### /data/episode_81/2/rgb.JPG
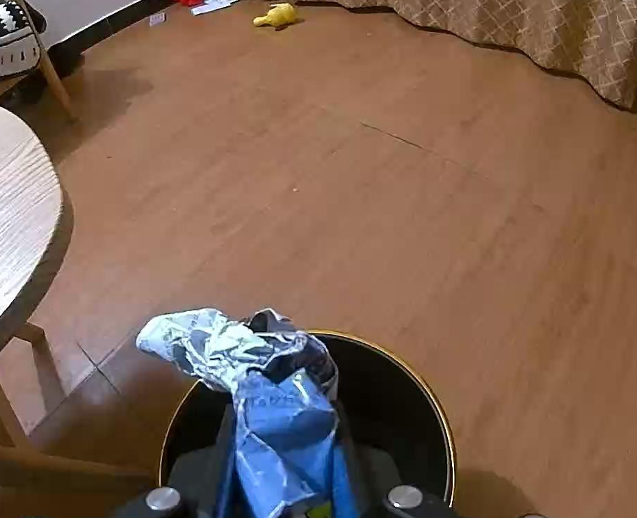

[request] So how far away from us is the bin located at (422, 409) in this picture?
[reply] 13.5 inches
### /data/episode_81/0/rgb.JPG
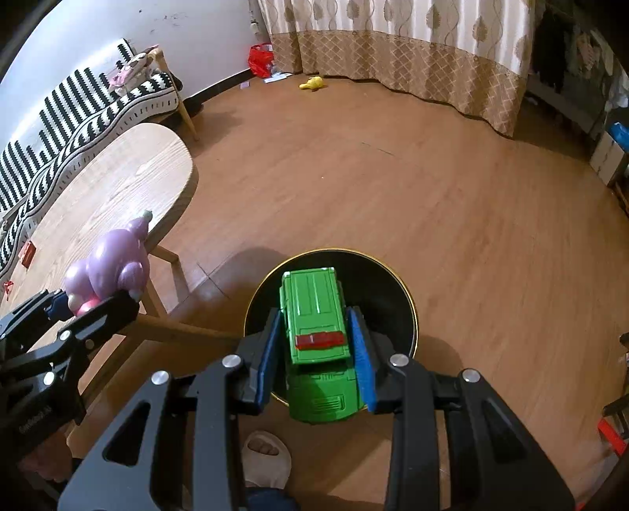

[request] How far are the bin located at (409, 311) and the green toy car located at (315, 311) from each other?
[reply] 9.7 inches
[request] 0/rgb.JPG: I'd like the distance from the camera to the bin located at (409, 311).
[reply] 12.3 inches
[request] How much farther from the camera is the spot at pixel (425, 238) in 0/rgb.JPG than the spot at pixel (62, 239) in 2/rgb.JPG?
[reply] 17.1 inches
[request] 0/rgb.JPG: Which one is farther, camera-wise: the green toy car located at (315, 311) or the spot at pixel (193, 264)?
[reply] the spot at pixel (193, 264)
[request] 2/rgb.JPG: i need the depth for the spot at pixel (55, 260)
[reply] 8.7 inches
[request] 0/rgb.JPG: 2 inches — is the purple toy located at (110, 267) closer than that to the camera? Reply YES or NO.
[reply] NO
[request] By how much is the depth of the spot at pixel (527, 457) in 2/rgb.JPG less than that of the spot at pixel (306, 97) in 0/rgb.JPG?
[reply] 30.9 inches
